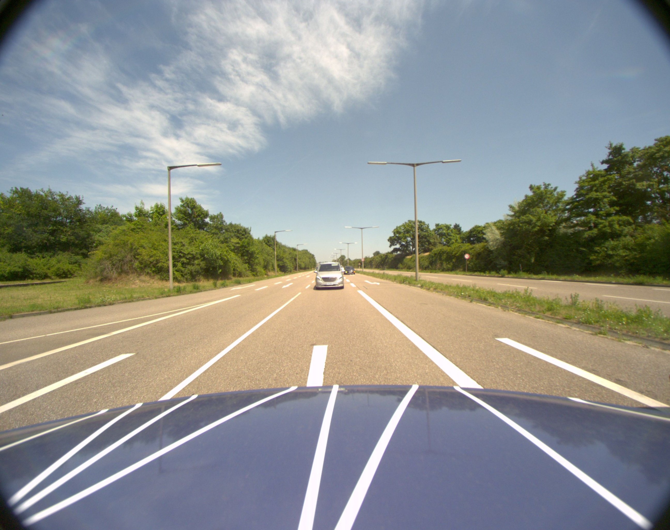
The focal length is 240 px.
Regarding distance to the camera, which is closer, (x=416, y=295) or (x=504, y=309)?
(x=504, y=309)

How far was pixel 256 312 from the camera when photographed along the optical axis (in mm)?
9117

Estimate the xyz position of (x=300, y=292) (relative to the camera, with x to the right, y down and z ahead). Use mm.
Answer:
(-2315, 1632, 15361)

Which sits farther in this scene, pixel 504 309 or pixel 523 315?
pixel 504 309

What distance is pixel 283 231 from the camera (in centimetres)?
4539

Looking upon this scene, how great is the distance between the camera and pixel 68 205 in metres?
35.8

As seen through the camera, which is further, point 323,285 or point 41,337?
point 323,285

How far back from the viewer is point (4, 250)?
91.4 feet

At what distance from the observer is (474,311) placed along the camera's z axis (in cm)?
799

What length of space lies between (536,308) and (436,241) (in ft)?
227

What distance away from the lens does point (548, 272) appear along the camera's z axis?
2144 cm

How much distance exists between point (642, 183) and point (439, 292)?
1937cm

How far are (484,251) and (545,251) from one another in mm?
7415

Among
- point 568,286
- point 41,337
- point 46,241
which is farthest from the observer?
point 46,241

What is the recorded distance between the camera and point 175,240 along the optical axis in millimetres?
22650

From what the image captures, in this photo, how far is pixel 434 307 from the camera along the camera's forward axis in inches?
354

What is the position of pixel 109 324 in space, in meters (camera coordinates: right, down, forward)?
(-7.55, 1.89, 7.85)

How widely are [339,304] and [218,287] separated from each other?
14113 millimetres

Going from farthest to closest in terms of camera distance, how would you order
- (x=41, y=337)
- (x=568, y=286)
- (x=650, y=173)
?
(x=650, y=173) > (x=568, y=286) > (x=41, y=337)

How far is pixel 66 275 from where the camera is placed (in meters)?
31.6

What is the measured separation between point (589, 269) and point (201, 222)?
39.1 meters

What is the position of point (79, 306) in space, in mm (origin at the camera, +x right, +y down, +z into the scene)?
(-11659, 1748, 10666)

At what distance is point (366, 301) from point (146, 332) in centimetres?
795
